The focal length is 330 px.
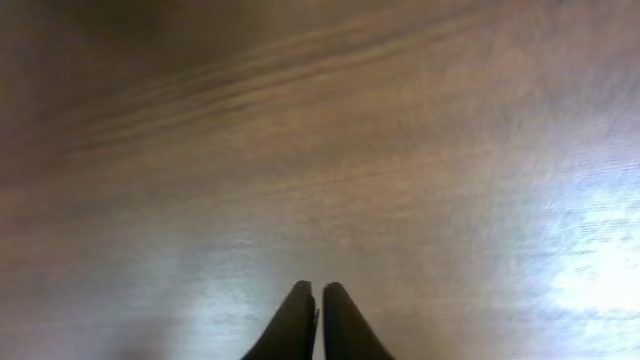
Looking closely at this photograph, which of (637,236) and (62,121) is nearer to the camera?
(637,236)

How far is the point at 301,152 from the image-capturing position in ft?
0.769

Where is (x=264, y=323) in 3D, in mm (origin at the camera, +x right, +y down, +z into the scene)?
(-47, 129, 289)

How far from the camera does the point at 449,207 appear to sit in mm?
215

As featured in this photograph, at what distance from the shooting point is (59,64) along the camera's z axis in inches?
10.81

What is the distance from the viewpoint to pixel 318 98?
0.220m

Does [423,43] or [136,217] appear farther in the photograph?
[136,217]

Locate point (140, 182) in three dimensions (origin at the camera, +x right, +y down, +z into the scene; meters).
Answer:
(-0.156, 0.003, 0.284)

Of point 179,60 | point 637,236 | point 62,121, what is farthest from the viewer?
point 62,121

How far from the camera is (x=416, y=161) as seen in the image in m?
0.213

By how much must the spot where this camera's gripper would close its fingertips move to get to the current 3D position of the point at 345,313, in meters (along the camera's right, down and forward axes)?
(0.006, -0.005, -0.024)

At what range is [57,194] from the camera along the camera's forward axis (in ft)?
1.046

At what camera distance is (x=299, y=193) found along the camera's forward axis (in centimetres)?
24.4

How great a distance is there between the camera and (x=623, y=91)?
0.567ft

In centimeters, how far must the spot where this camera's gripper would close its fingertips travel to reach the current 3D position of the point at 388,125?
14.4

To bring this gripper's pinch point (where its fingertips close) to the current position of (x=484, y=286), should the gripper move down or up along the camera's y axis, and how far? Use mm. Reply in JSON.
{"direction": "down", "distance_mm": 40}

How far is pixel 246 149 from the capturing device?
246 millimetres

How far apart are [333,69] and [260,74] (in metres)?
0.052

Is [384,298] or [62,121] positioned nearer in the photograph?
[384,298]

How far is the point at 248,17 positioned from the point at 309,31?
0.045 meters

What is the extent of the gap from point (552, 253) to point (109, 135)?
350 mm

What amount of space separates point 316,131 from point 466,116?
0.096 m

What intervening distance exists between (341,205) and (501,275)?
11.8 cm

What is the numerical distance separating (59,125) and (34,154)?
0.166ft

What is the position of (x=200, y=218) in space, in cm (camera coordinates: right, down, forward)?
(-9.9, 3.4, 27.7)

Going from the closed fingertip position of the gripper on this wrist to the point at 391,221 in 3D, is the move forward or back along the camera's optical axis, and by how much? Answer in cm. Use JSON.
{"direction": "forward", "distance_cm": 13.4}

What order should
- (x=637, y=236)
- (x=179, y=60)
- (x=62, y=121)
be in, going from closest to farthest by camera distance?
(x=637, y=236) → (x=179, y=60) → (x=62, y=121)
